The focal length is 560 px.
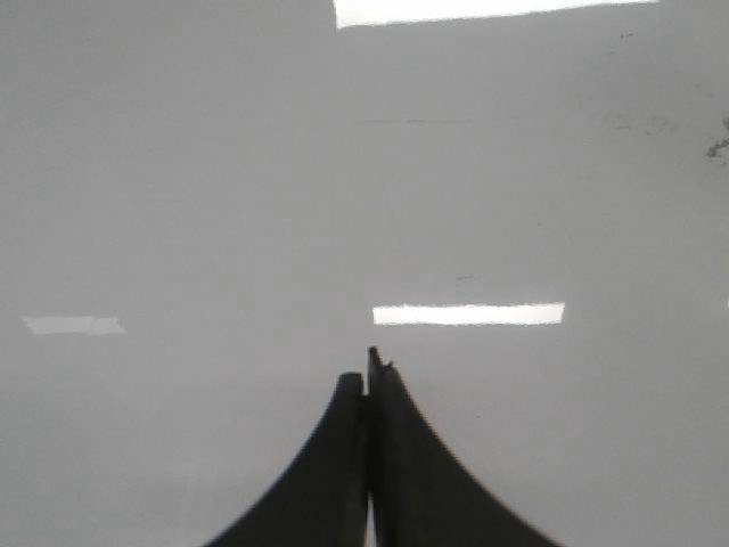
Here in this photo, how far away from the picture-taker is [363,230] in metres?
0.338

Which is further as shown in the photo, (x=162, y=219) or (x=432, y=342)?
(x=162, y=219)

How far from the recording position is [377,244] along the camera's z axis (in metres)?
0.335

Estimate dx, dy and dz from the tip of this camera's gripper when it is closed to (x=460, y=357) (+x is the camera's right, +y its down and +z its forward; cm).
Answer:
(5.4, 2.3, 20.2)

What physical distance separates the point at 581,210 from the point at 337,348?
161mm

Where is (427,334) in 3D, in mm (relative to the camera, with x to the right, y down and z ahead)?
(38, 43, 323)

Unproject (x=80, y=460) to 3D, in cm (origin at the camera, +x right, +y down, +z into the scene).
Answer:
(-16.6, 11.8, 33.4)

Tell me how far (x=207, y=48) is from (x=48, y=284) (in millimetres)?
182

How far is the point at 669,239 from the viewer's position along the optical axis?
0.315 m

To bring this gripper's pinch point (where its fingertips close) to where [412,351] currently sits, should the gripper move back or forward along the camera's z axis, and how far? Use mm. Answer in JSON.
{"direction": "forward", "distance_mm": 206}

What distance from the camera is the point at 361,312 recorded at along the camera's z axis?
1.081ft

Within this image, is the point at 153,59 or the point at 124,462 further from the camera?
the point at 153,59

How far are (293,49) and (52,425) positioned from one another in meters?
0.275

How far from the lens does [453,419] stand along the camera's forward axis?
31.3 centimetres

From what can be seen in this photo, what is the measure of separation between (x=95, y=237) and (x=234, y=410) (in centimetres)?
14.2

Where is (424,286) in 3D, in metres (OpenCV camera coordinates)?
(0.037, 0.015, 0.328)

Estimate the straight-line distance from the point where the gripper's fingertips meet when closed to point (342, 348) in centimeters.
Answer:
21.2

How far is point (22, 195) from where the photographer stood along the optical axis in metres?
0.368

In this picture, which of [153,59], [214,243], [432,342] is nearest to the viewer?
[432,342]

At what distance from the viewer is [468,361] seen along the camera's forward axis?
12.50 inches

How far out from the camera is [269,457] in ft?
1.056

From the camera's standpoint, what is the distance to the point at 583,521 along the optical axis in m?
0.297

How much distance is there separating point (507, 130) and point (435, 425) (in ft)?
0.583

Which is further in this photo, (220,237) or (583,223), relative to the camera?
(220,237)

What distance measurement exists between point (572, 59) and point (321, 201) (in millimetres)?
173

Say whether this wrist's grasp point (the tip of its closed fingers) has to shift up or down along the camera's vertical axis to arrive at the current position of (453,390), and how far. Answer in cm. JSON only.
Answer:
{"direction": "down", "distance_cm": 4.1}

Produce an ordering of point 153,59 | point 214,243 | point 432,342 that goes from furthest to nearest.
point 153,59, point 214,243, point 432,342
